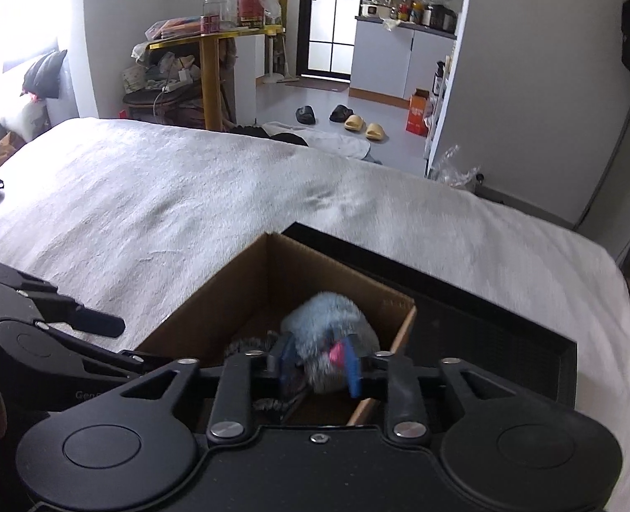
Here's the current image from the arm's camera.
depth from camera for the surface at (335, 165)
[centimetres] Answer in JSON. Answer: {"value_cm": 59.0}
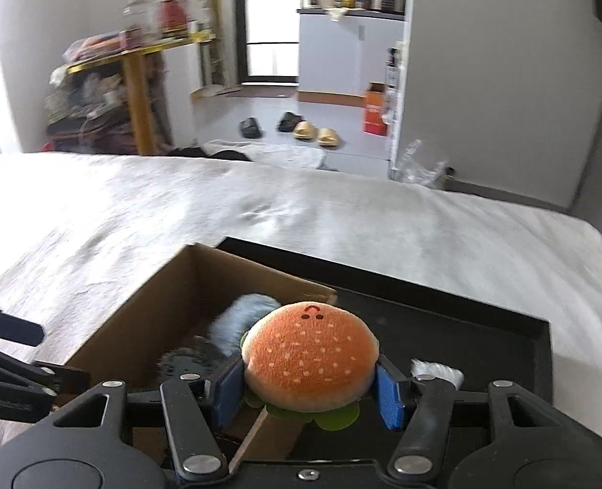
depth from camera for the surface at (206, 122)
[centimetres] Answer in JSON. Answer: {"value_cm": 226.6}
